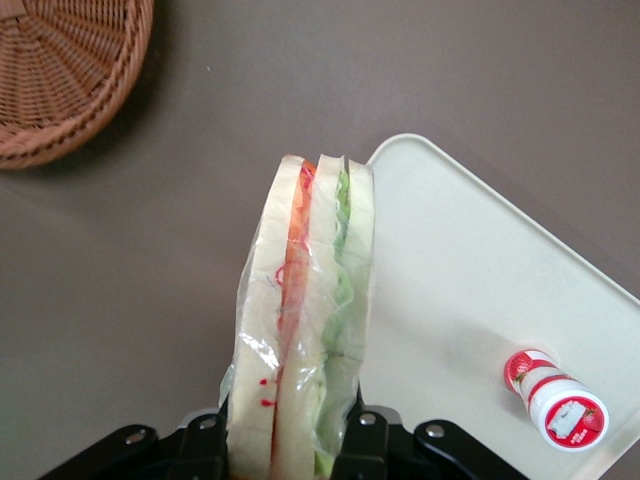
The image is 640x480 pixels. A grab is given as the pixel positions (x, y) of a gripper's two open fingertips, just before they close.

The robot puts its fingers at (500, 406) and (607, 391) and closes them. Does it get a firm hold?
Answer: Yes

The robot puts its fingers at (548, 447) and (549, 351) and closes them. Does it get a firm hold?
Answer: Yes

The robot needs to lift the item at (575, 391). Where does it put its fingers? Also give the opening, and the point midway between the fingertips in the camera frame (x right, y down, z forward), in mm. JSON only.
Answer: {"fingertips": [[518, 426], [588, 373]], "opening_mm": 74, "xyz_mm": [199, 134, 333]}

